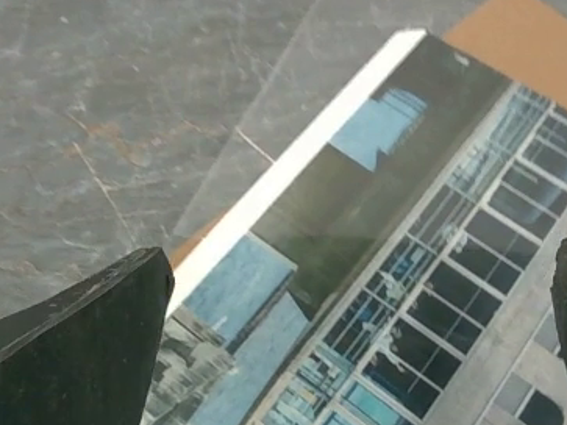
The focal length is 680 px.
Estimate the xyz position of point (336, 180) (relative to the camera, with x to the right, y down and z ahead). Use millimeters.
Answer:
(29, -17, 355)

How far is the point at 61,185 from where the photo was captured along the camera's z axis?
0.375 m

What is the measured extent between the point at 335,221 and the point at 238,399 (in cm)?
9.8

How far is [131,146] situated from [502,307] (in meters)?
0.214

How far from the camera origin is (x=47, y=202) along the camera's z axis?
1.217ft

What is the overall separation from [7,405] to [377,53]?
334mm

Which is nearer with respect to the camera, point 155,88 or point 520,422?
point 520,422

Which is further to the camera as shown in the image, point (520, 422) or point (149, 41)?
point (149, 41)

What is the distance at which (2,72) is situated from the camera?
0.414m

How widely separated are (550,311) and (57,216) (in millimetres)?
254

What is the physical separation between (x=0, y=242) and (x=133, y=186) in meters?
0.071

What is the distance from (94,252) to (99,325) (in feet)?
0.816

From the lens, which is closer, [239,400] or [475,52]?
[239,400]

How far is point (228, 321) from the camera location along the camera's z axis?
32.7cm

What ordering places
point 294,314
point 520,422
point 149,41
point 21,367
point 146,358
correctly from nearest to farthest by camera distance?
point 21,367 → point 146,358 → point 520,422 → point 294,314 → point 149,41

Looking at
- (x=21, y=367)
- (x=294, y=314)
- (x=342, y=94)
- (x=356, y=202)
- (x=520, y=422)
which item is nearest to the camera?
(x=21, y=367)

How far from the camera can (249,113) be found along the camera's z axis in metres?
0.381

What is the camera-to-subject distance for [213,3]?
1.386 feet

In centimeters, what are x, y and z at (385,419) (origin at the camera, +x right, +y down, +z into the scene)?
(4.6, 9.1, 29.9)

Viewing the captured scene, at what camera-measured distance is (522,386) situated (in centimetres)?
29.8

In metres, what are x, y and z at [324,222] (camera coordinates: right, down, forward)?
(0.022, 0.005, 0.344)

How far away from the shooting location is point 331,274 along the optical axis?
0.331 metres

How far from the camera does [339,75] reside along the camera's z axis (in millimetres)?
388
